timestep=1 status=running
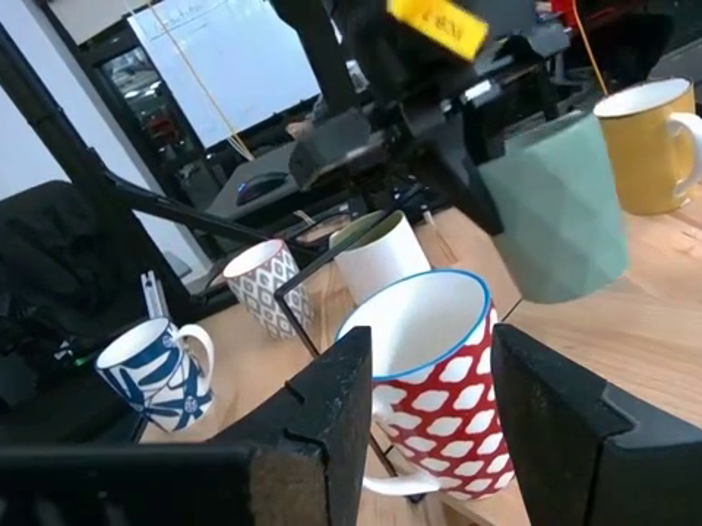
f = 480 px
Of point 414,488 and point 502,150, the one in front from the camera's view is point 414,488.
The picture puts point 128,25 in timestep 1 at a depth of 2.90m.
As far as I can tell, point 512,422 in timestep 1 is 0.09m from the camera.
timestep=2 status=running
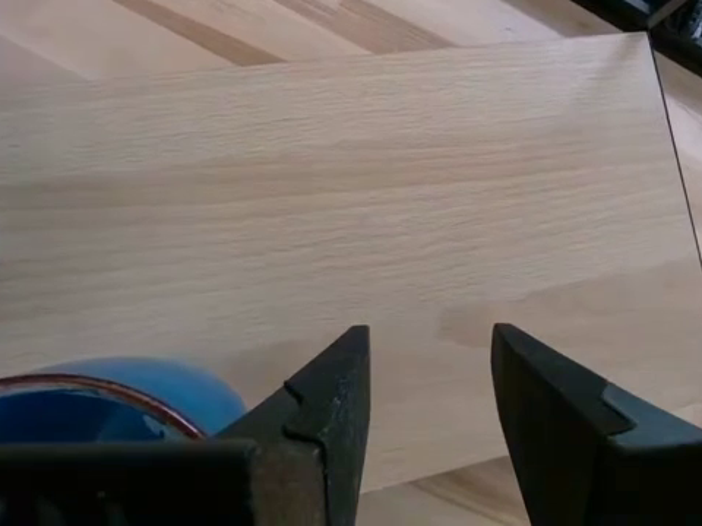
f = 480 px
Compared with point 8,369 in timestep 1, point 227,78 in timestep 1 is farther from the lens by 1.41m.
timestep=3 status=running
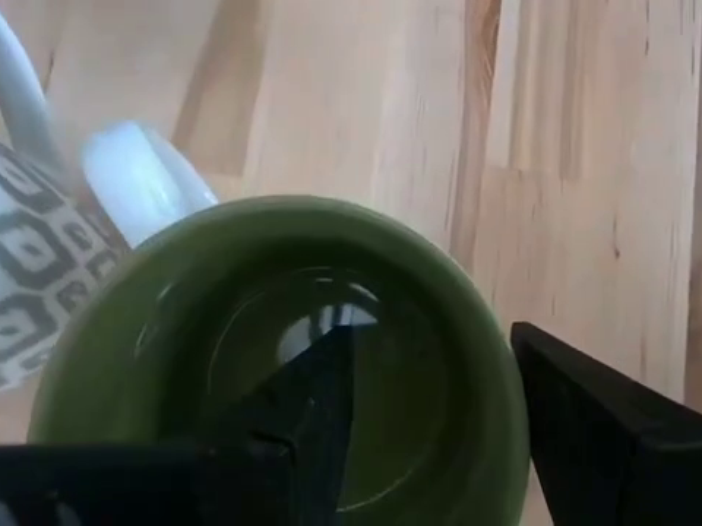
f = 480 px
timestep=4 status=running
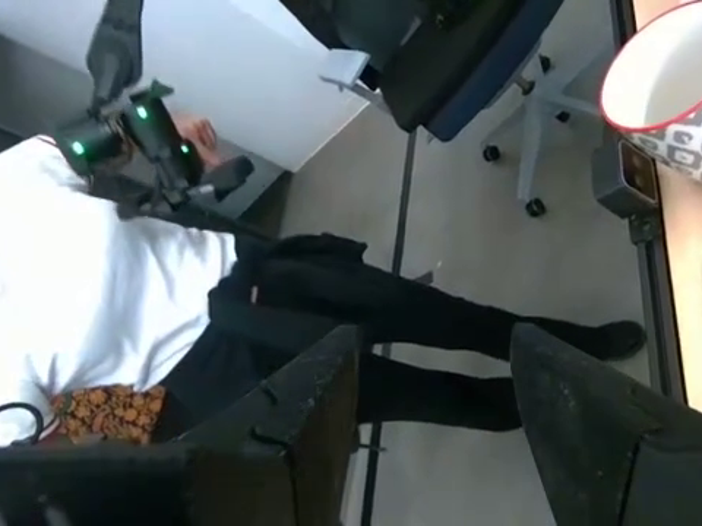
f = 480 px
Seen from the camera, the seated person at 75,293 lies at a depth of 0.61m.
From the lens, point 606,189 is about 0.33m away.
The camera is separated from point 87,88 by 3.54m.
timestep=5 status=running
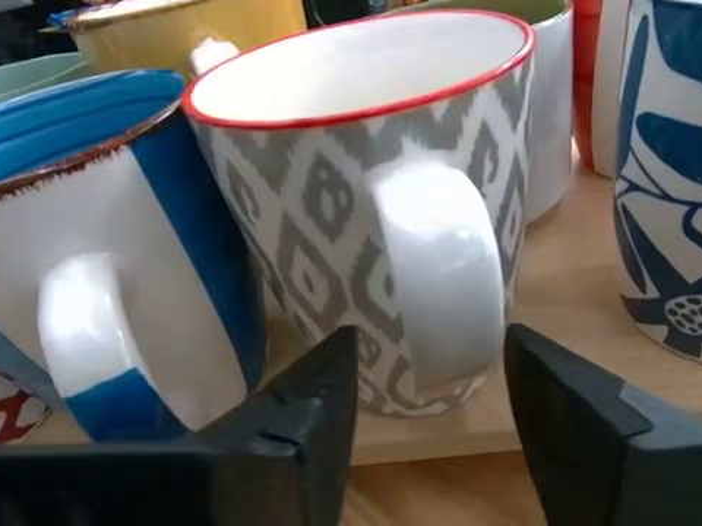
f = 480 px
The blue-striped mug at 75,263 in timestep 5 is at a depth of 0.11m.
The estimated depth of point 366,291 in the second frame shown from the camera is 0.22m.
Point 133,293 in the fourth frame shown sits 0.66m from the camera.
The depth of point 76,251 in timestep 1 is 1.40m.
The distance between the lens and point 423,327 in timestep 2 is 0.22m.
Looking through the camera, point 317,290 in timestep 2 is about 0.21m away.
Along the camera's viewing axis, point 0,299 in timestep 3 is 0.11m out.
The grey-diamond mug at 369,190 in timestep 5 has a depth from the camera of 0.09m.
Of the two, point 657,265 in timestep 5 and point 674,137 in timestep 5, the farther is point 657,265 in timestep 5.
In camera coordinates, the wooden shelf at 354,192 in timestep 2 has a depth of 0.22m.
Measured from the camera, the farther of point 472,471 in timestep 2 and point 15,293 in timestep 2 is point 472,471 in timestep 2.
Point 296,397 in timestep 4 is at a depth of 0.07m.
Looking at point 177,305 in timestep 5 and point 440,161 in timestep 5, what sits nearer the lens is point 440,161 in timestep 5.
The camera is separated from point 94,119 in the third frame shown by 0.19m.
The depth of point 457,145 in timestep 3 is 0.19m.
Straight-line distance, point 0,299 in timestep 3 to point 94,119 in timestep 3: 0.10m.
